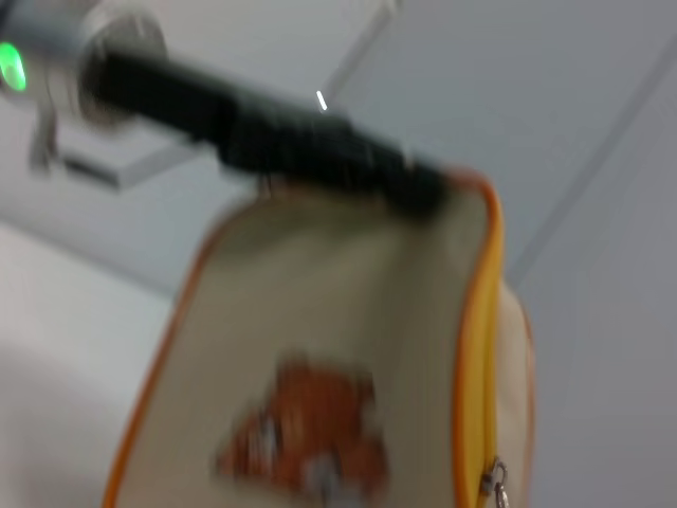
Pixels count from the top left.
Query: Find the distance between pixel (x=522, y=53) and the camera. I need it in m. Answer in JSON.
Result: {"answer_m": 0.740}
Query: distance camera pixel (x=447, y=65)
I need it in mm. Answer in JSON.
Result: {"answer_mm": 800}
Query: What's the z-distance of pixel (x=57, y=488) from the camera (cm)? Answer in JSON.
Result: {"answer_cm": 40.2}
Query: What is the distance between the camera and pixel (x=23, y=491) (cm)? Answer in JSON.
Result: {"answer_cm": 38.8}
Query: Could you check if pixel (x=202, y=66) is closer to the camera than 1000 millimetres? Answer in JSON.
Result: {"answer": true}
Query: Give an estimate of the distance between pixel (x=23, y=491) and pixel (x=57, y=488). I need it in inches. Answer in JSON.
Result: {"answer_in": 0.8}
